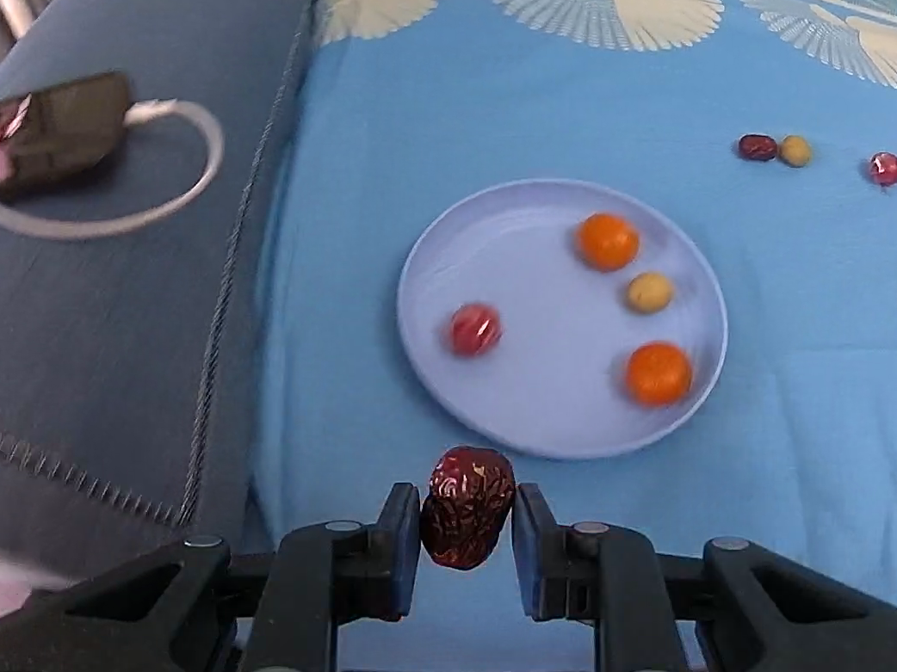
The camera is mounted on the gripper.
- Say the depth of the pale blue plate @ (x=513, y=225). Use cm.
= 42.7
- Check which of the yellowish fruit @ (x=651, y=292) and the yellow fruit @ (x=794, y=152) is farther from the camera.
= yellow fruit
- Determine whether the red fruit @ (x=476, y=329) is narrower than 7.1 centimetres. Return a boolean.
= True
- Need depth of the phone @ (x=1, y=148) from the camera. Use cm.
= 24.3
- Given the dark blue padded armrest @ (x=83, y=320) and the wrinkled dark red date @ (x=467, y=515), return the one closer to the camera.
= wrinkled dark red date
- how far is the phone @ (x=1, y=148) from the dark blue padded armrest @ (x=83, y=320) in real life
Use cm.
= 10.8
